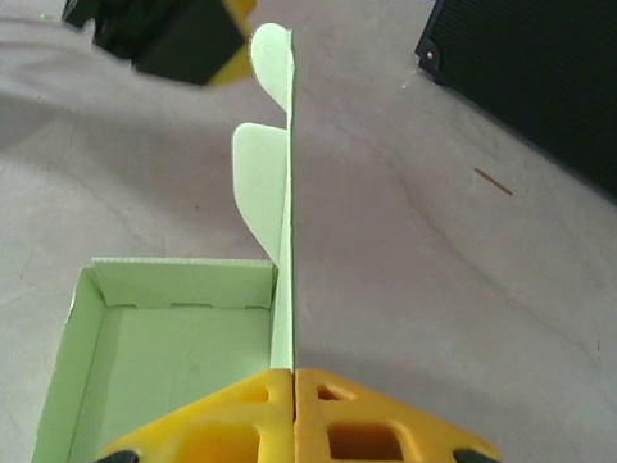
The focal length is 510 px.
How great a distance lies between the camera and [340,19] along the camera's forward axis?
59.7 centimetres

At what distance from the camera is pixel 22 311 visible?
0.286 m

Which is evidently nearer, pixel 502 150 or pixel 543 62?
pixel 543 62

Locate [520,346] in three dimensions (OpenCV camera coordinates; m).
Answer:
(0.144, 0.078, 0.351)

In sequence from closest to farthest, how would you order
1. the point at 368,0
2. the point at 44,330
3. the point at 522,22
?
the point at 44,330, the point at 522,22, the point at 368,0

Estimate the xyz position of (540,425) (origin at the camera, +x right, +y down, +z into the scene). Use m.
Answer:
(0.142, 0.118, 0.317)

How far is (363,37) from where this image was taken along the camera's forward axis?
1.903 ft

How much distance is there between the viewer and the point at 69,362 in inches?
9.76

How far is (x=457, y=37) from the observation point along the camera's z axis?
49.5 cm

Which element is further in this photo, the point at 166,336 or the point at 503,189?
the point at 503,189

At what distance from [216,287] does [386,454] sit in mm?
225

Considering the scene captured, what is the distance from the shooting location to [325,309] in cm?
33.5

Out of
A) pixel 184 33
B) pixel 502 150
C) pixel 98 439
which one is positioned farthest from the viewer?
pixel 502 150

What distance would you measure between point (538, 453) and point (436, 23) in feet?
1.289

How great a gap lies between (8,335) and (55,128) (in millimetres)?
178

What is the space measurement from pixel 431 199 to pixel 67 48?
0.358 metres

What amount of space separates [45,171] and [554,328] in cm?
38.3

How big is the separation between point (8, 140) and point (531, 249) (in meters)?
0.418

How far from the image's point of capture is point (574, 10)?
0.413 meters

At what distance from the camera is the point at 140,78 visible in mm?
444

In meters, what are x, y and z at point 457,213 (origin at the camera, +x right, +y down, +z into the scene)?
(0.123, -0.015, 0.423)

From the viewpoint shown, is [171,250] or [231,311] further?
[171,250]

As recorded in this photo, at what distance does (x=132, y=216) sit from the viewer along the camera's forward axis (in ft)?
1.137
